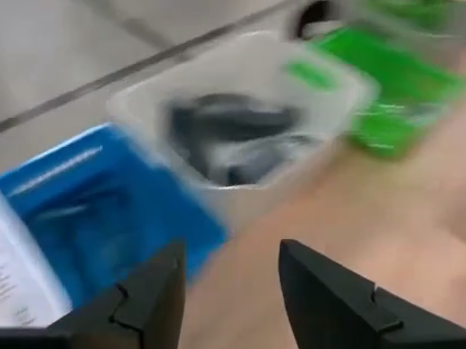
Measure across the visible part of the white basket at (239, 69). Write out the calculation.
Real size: about 14.9 cm
Edges: (197, 57), (315, 167)
Size in the image = sqrt((315 - 197)^2 + (167 - 57)^2) = 161 px
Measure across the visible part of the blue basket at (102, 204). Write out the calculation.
Real size: about 12.1 cm
Edges: (47, 258), (173, 176)
Size in the image = sqrt((173 - 47)^2 + (258 - 176)^2) = 150 px
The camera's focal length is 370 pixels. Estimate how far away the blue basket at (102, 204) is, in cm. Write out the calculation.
Depth = focal length * real size / size in the image = 370 * 12.1 / 150 = 29.8 cm
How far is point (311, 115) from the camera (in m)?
0.38
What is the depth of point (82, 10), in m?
2.48
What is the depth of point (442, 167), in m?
0.37
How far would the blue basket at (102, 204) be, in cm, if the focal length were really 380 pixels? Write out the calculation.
Depth = focal length * real size / size in the image = 380 * 12.1 / 150 = 30.7 cm
